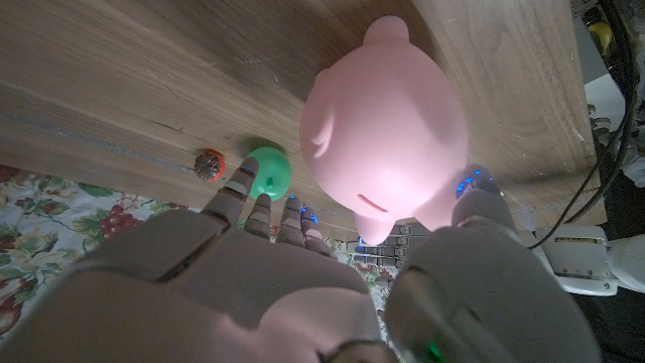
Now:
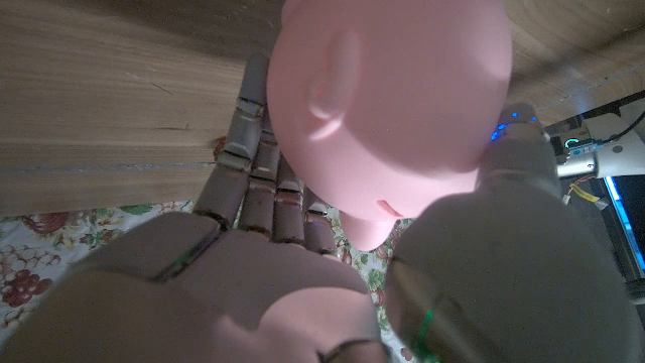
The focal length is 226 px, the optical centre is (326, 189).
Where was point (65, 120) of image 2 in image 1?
[73, 86]
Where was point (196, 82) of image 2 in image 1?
[203, 97]
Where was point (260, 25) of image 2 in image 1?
[268, 76]
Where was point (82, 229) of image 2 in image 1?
[25, 191]
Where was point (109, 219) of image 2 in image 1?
[60, 190]
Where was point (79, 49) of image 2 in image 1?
[118, 42]
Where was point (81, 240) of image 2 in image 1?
[17, 202]
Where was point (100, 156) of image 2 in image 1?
[87, 127]
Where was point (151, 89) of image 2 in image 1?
[163, 89]
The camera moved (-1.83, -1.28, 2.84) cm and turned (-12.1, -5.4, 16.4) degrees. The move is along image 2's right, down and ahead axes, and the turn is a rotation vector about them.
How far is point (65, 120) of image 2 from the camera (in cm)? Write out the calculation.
In image 1: (73, 86)
Lens distortion: small, but non-square pixels can throw off triangulation
Depth ≈ 21.1 cm
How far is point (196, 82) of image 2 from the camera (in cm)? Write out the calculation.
In image 1: (203, 97)
Lens distortion: small, but non-square pixels can throw off triangulation
Depth ≈ 19.7 cm
